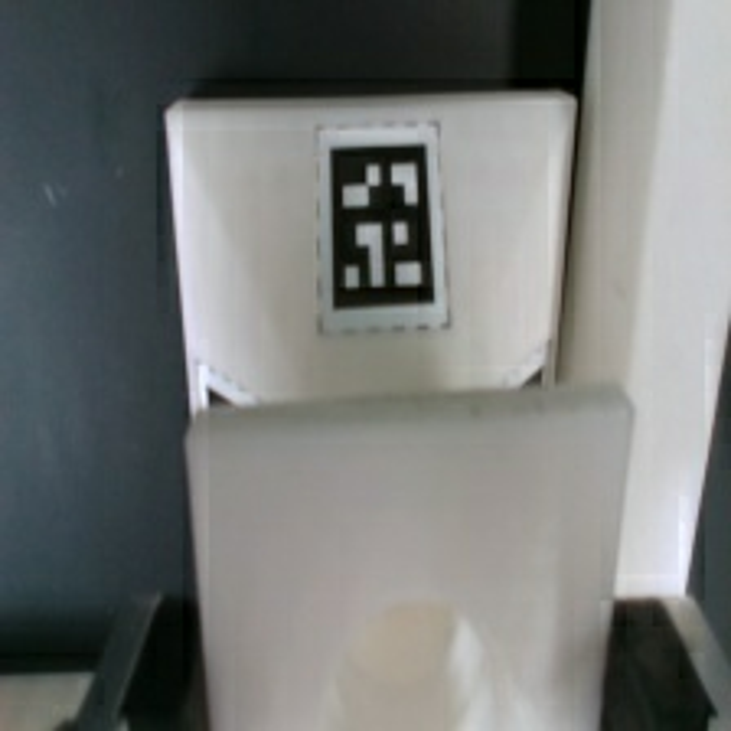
Estimate how far the spot at 647,301 lies from the spot at 628,383 in the physical scene. Answer in cm.
0.9
How much depth separates the spot at 474,500 from the spot at 373,256 in cm?
3.4
Determine whether the spot at 44,31 is positioned at a distance of less than 6 cm from the camera.
no
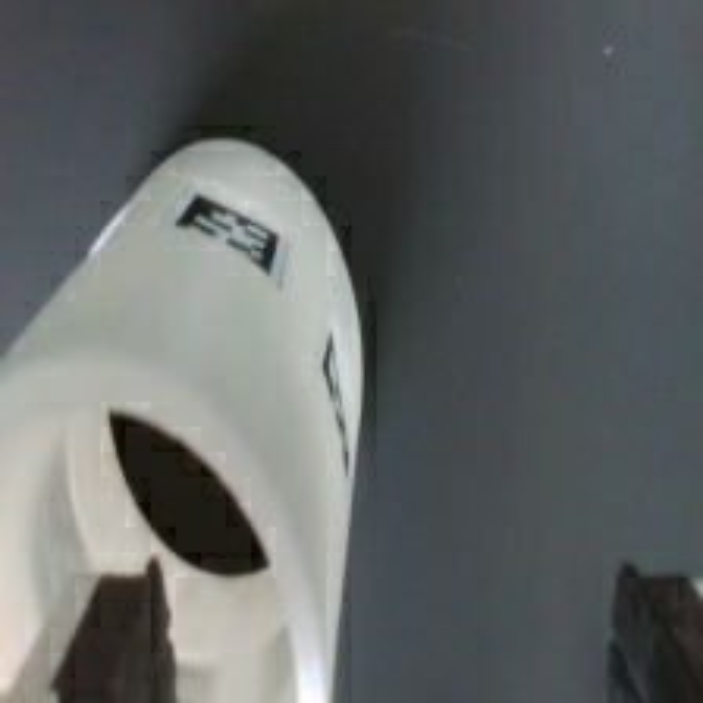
Estimate how far the spot at 136,506 lies from the spot at 321,258 in the physical scene. Answer in cm.
8.1
How much depth separates the spot at 108,378 from the spot at 657,497 in cm?
9.9
Determine whether the spot at 205,67 is positioned at a distance of less than 10 cm from the camera.
no
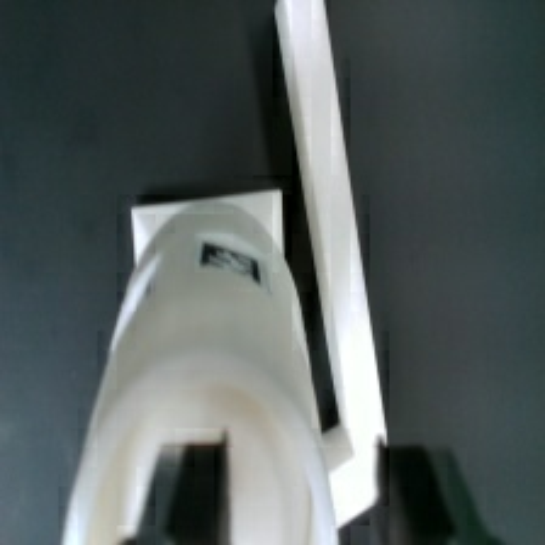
Estimate how far the spot at 105,54 lies from the spot at 456,173 in the physical scene. Answer in cm.
22.0
Determine whether the spot at 456,173 is positioned at a distance of less than 20 cm from the camera.
no
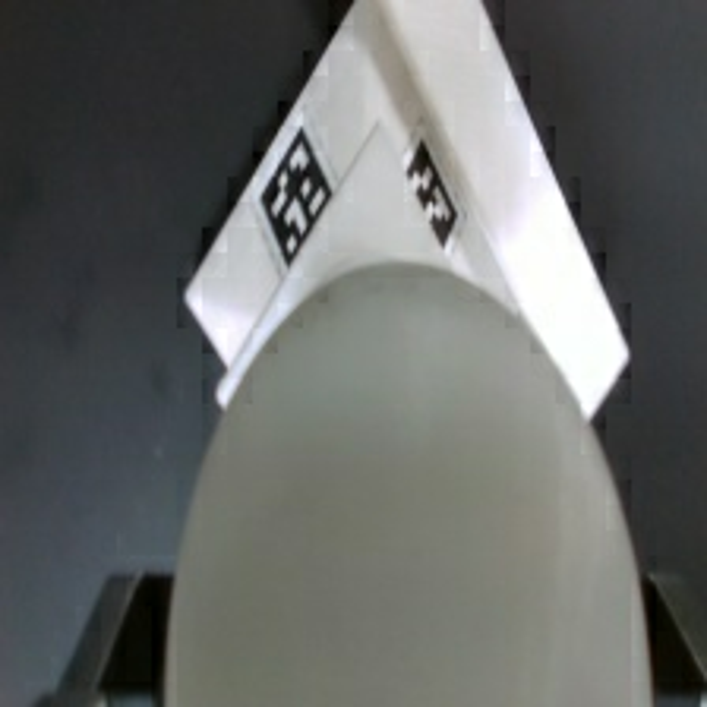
Estimate how far the spot at 367,83 lies from the spot at 582,351 in the physical scene. Answer in cm.
8.7
Determine whether the spot at 55,405 is positioned at a distance of less than 30 cm from the camera.
yes
